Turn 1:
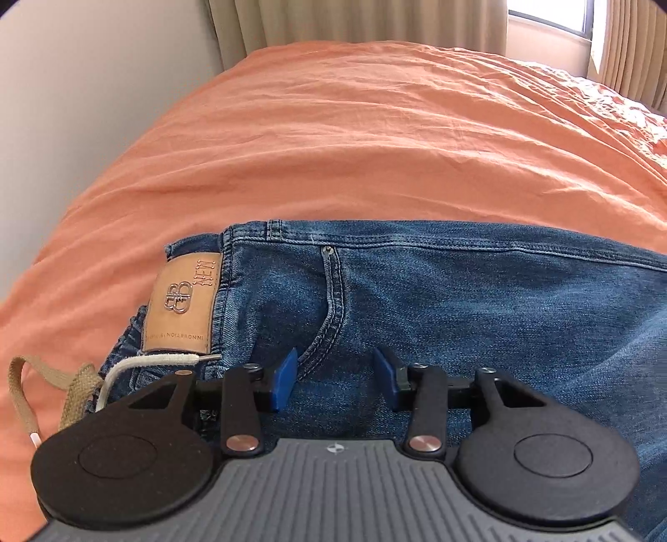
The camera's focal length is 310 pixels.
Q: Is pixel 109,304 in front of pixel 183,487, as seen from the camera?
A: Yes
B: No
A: B
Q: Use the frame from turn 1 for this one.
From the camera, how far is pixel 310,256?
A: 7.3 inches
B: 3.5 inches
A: A
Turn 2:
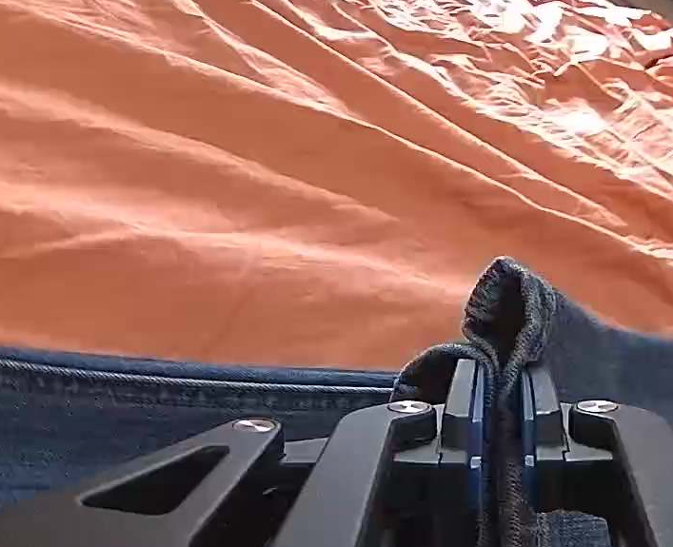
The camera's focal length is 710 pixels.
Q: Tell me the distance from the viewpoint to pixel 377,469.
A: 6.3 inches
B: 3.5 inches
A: B
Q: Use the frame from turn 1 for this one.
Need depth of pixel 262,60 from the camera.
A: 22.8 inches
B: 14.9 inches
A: A
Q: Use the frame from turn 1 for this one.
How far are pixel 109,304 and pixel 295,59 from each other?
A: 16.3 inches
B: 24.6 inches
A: B
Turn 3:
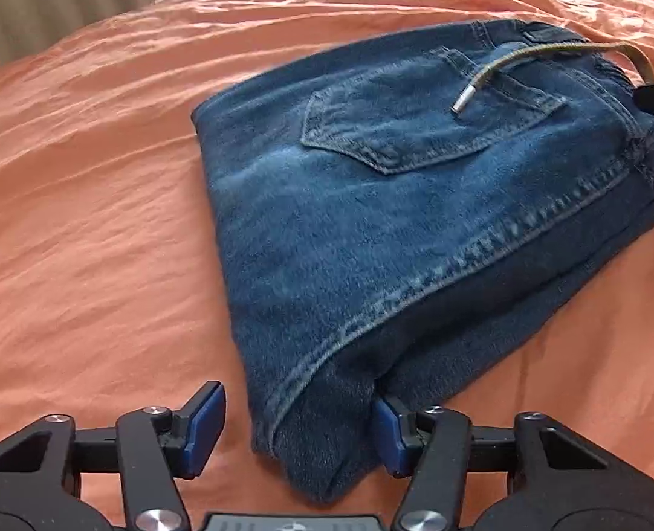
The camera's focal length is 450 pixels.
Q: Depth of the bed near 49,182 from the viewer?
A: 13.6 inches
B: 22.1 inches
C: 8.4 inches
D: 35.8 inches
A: A
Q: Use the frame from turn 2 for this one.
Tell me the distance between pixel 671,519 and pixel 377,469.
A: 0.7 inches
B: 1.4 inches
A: B
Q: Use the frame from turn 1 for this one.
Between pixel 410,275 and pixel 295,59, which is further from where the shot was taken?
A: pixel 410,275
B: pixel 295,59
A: B
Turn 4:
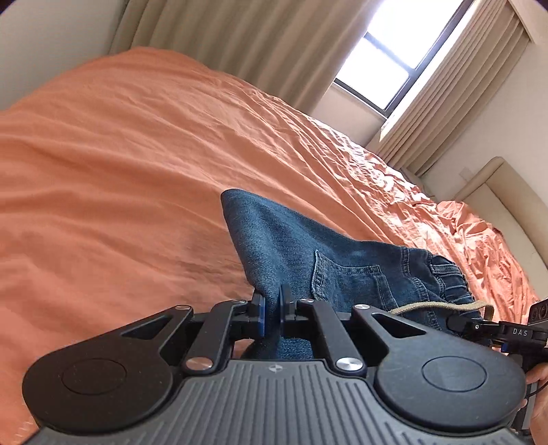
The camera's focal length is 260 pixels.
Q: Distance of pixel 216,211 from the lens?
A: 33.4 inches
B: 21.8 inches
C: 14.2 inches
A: C
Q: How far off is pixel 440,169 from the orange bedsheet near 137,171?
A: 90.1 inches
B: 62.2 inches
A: A
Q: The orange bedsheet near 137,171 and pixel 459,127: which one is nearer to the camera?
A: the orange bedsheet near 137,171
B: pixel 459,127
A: A
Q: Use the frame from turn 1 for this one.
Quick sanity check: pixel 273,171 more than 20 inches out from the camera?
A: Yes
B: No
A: B
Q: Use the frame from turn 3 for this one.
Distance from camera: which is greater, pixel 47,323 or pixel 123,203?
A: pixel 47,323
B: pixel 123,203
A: B
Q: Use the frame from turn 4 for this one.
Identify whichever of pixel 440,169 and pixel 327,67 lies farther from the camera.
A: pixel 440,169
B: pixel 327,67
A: A
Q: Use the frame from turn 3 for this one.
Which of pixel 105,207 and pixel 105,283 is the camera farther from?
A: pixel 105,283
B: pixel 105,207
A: B
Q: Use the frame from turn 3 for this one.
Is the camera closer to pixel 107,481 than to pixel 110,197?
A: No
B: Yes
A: B
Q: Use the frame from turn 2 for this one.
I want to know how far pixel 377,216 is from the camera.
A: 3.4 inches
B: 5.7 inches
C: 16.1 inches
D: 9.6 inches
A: C
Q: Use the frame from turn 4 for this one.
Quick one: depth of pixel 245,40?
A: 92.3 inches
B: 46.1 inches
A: B
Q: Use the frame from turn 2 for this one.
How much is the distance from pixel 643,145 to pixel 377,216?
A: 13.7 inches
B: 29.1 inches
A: A
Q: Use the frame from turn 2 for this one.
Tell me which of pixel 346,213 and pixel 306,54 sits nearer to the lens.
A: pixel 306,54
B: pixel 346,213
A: B
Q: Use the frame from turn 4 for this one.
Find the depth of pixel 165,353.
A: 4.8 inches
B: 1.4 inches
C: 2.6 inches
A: C
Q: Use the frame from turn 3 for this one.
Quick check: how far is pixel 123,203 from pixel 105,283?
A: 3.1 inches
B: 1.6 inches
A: A
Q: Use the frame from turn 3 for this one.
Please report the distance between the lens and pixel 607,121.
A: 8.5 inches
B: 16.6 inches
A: A
